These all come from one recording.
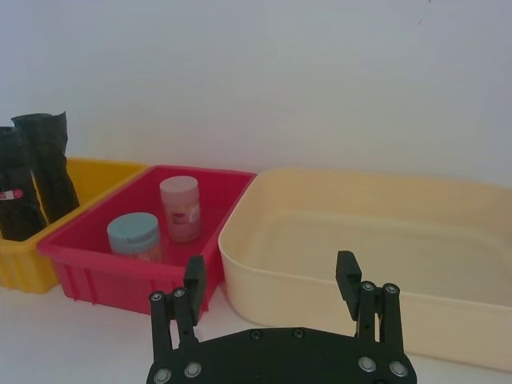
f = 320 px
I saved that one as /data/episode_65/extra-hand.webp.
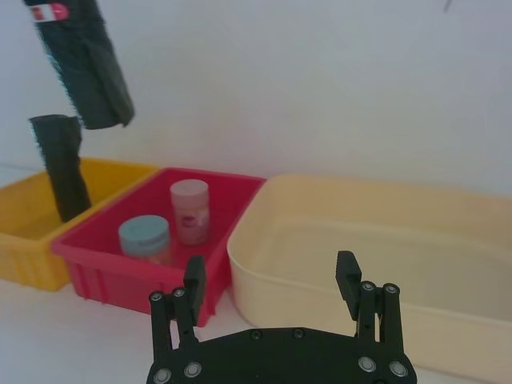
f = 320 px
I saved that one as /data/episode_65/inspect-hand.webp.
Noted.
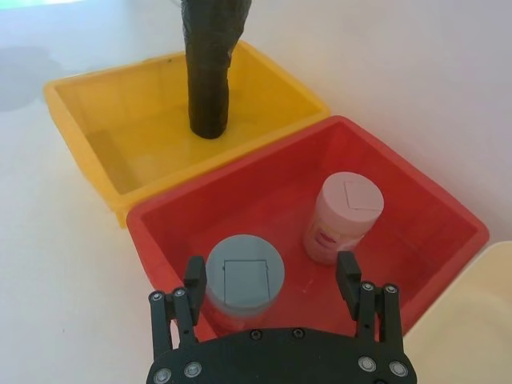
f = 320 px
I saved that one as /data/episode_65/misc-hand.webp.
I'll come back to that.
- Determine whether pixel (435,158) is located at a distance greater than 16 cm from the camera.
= Yep
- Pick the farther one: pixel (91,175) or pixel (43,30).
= pixel (43,30)
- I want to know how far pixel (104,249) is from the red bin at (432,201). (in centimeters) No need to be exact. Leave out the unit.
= 30
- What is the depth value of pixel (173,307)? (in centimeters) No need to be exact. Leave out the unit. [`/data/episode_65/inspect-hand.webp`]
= 15
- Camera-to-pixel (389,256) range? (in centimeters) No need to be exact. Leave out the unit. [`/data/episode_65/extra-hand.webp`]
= 40
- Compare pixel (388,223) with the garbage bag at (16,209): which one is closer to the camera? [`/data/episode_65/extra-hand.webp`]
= garbage bag at (16,209)
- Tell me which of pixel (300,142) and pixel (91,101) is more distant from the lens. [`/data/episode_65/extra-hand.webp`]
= pixel (91,101)
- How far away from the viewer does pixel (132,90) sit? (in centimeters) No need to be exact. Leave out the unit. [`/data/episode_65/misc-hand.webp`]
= 36
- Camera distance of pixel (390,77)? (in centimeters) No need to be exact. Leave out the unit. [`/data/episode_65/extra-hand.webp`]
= 40
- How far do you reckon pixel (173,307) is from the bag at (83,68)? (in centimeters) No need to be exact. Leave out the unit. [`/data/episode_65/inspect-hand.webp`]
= 20
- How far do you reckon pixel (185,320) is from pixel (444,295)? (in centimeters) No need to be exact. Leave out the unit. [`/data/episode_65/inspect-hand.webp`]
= 33
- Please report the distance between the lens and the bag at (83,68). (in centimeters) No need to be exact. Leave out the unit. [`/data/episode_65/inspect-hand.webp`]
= 24
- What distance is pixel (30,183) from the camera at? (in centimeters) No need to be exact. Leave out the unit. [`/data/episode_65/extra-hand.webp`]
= 37
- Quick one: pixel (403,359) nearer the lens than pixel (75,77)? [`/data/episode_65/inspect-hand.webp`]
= Yep
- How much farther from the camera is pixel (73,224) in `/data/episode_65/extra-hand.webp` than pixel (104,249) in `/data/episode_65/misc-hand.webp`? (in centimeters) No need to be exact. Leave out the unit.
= 7
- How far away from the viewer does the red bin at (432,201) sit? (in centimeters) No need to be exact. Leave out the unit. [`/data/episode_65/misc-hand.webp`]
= 28
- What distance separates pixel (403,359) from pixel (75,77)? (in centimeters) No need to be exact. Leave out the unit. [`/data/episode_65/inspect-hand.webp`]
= 28
